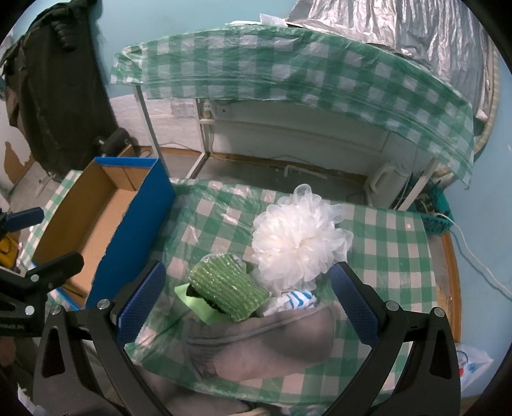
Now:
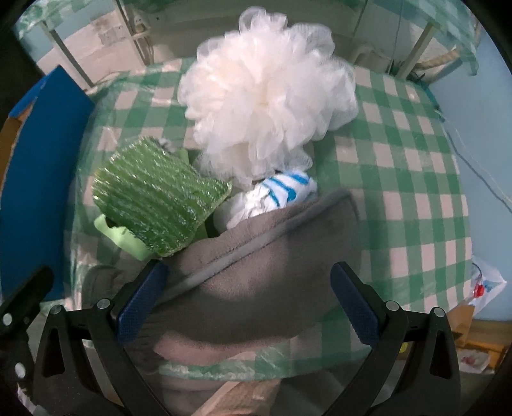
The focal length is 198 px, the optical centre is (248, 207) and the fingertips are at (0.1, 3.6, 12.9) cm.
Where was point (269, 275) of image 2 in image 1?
[282, 340]
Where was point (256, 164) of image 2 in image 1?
[286, 285]
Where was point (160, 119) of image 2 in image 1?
[229, 234]
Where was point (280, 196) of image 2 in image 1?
[294, 303]
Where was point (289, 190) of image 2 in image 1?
[300, 300]
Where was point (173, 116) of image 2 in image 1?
[238, 235]
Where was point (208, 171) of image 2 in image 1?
[259, 281]
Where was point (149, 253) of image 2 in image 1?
[218, 317]
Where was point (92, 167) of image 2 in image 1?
[176, 251]
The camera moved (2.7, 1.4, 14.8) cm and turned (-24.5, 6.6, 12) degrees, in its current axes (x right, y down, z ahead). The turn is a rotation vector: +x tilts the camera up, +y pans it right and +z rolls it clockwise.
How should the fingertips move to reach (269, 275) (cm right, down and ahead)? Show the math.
In image 1: (282, 340)
Lens distortion: too large to triangulate
Depth ≈ 11.8 cm
Right of the camera ≈ 1.3 cm
Down from the camera ≈ 4.3 cm
Offset = (right, down, depth) − fingertips = (1.3, 4.3, 11.8) − (0.1, 3.6, 12.9) = (1.2, 0.7, -1.1) cm
Would the fingertips close on that exact spot? yes
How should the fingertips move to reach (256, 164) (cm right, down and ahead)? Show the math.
In image 1: (286, 285)
Lens distortion: too large to triangulate
Depth ≈ 15.3 cm
Right of the camera = (x − centre x) × depth / focal length = (256 − 248) × 15.3 / 198 = 0.6 cm
Down from the camera = (y − centre y) × depth / focal length = (164 − 207) × 15.3 / 198 = -3.3 cm
Offset = (right, down, depth) − fingertips = (0.6, -3.3, 15.3) − (0.1, 3.6, 12.9) = (0.5, -6.9, 2.4) cm
Would the fingertips close on that exact spot? no
